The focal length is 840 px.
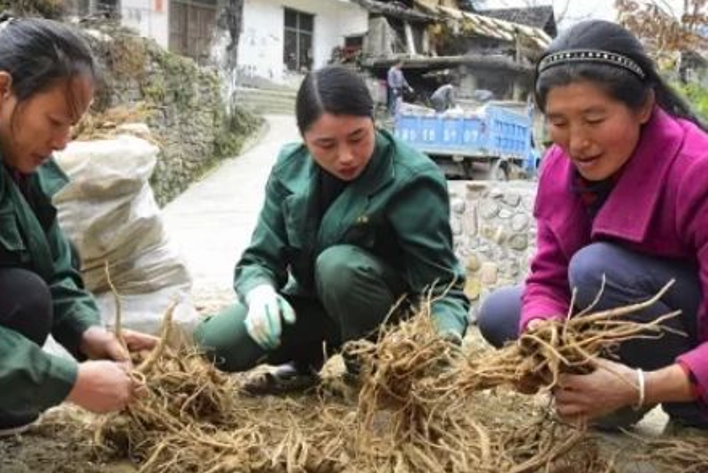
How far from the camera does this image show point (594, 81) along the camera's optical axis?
1.64 metres

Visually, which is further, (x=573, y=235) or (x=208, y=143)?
(x=208, y=143)

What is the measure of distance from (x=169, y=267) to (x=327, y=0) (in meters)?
20.0

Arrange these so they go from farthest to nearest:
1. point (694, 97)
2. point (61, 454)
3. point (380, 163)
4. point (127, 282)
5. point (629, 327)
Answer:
1. point (694, 97)
2. point (127, 282)
3. point (380, 163)
4. point (61, 454)
5. point (629, 327)

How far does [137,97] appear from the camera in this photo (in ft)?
33.2

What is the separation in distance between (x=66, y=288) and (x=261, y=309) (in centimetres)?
51

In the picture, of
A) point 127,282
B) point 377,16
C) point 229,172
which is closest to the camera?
point 127,282

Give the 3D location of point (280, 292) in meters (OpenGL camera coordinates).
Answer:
(-0.22, -0.17, -2.50)

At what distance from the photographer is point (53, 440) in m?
2.01

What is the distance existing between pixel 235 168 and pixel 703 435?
10415 mm

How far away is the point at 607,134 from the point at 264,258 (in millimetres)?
1111

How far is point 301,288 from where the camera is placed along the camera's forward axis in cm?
250

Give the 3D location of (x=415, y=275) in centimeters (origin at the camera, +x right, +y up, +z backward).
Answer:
(17, -11, -236)

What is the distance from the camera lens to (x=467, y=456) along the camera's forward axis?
67.4 inches

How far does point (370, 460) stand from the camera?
180 cm

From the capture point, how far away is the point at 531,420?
6.72ft

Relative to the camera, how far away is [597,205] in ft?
6.19

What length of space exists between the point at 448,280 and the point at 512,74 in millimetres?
20985

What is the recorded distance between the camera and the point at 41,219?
72.9 inches

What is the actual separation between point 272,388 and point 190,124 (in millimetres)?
9321

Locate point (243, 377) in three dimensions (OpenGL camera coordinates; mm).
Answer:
(-350, -447, -2641)

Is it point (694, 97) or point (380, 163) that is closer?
point (380, 163)

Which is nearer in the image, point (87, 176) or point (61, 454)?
point (61, 454)
